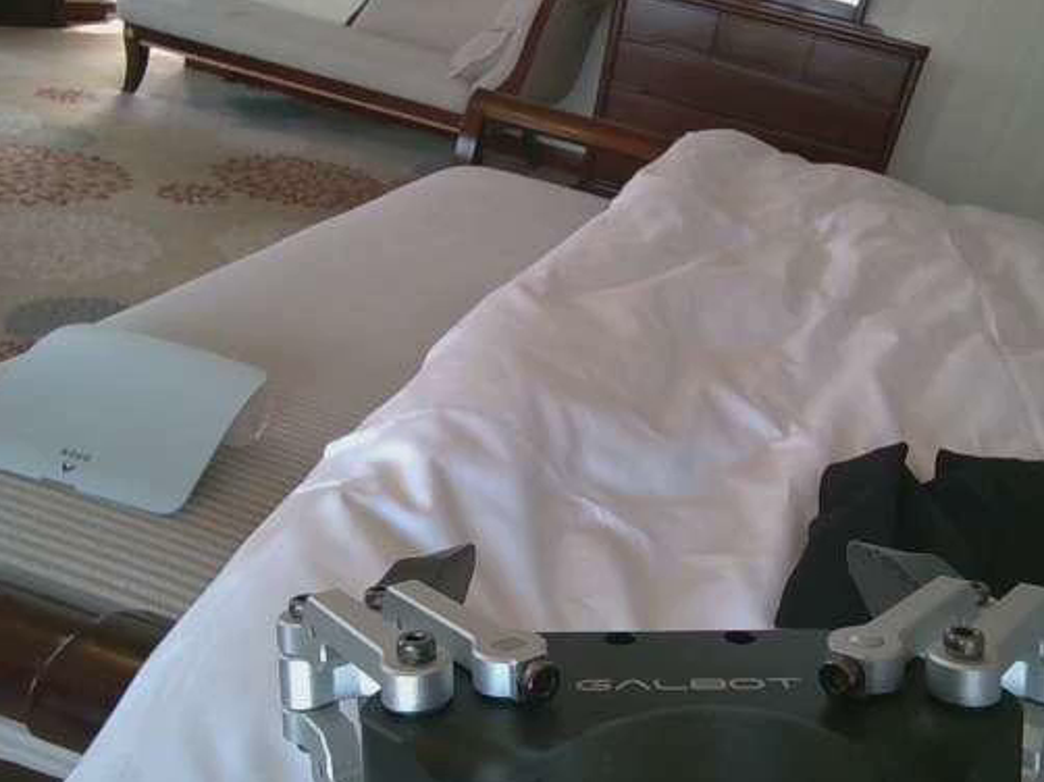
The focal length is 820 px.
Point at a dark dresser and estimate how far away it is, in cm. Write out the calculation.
Location: (701, 59)
Endpoints: (611, 44), (905, 109)
Size in the image = √((905 − 611)² + (109 − 44)²) = 301 px
Real size ≈ 111.2 cm
Depth = focal length × real size ÷ size in the image = 820 × 111.2 ÷ 301 = 302.9 cm
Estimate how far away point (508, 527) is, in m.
0.417
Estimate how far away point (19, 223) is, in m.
2.060
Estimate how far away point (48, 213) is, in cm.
214.6
